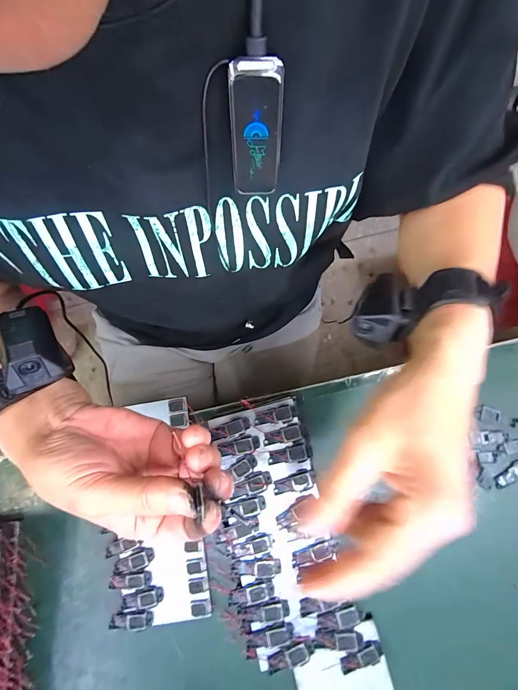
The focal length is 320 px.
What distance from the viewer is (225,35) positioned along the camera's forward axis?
141 mm

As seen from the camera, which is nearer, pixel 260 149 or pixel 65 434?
pixel 260 149

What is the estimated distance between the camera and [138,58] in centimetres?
14.3

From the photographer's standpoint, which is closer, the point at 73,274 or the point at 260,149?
the point at 260,149

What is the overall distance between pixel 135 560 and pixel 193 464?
0.192 metres

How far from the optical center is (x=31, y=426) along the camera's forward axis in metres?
0.207

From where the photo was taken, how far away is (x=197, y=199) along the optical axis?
0.659ft

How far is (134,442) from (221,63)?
0.734ft

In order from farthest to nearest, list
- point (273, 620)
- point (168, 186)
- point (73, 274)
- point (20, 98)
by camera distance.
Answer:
1. point (273, 620)
2. point (73, 274)
3. point (168, 186)
4. point (20, 98)

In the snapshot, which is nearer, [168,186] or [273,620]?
[168,186]

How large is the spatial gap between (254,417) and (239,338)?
15.3 centimetres

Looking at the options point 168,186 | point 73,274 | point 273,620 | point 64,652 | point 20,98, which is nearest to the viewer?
point 20,98

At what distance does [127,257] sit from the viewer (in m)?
0.230

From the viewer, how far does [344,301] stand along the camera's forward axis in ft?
3.556

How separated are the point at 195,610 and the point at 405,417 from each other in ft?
0.901

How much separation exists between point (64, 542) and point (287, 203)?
1.215ft

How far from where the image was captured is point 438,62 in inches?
7.09

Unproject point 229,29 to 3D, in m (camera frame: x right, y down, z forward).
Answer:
(-0.013, -0.139, 0.139)

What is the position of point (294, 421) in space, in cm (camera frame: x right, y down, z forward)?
(3.2, 7.0, 28.9)

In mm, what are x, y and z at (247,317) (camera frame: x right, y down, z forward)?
(-14, -32, 368)

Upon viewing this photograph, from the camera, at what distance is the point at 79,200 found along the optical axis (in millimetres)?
190

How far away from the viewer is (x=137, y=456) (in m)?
0.219

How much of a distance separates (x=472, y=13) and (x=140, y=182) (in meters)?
0.197
